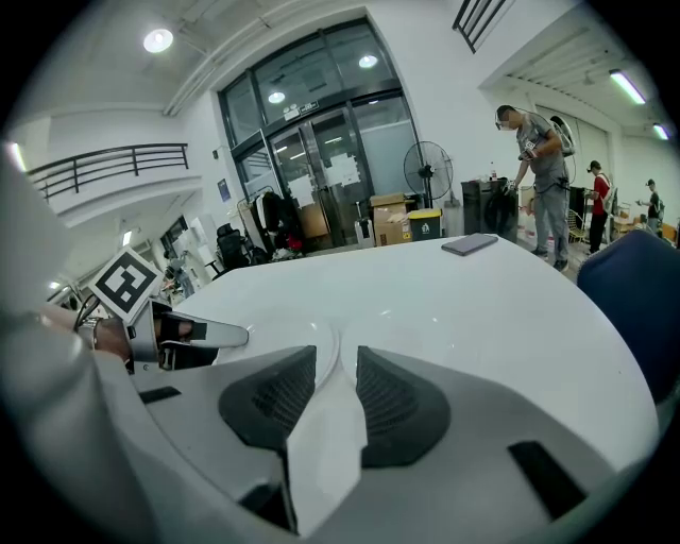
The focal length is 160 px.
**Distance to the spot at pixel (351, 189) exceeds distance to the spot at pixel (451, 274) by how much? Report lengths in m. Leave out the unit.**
2.44

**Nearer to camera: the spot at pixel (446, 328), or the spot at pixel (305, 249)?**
spot at pixel (446, 328)

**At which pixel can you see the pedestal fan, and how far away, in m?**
(427, 171), 1.81 meters

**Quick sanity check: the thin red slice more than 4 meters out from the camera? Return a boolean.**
can't see any thin red slice

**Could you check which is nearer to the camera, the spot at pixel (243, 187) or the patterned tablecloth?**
not in the image

